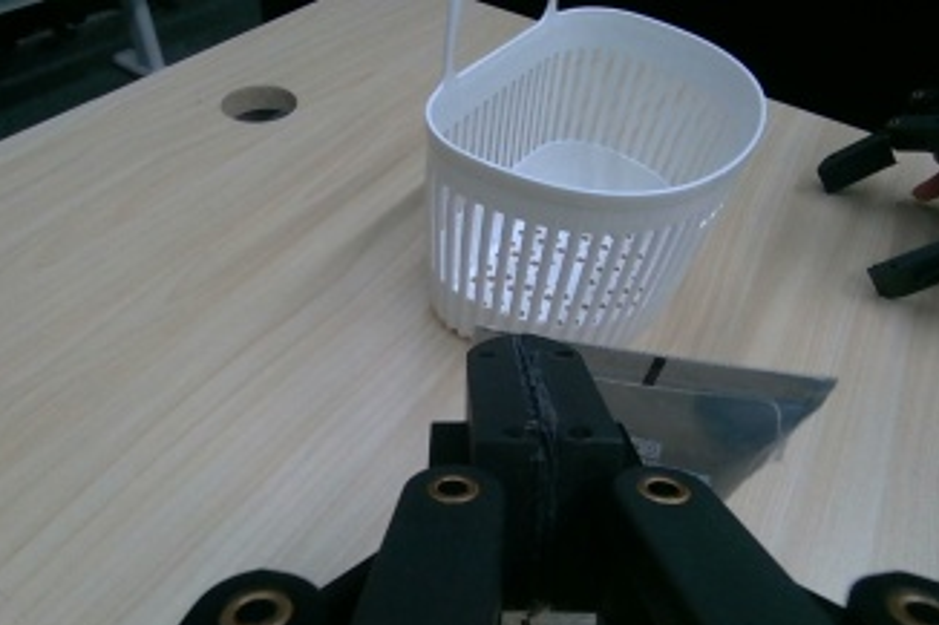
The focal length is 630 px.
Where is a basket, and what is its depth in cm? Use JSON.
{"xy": [597, 125], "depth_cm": 34.7}
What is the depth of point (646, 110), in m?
0.327
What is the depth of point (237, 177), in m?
0.364
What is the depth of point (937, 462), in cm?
27.2
